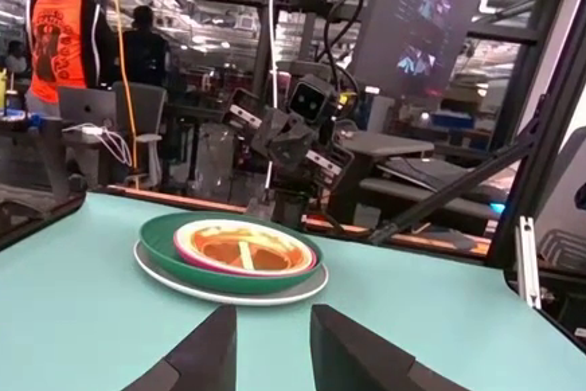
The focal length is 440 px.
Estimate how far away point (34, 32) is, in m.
2.310
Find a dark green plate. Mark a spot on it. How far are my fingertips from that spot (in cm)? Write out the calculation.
Where the fingertips would meet: at (271, 322), depth ~ 11.0 cm
Dark green plate: at (160, 229), depth ~ 62.9 cm
Ahead = object depth - fingertip depth = 62.9 - 11.0 = 51.9 cm
Right of the fingertips ~ -11.2 cm
Down from the fingertips ~ -4.4 cm
Distance = sqrt(ahead**2 + right**2 + down**2) = sqrt(51.9**2 + (-11.2)**2 + (-4.4)**2) = 53.3 cm
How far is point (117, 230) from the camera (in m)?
0.680
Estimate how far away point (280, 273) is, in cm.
52.5
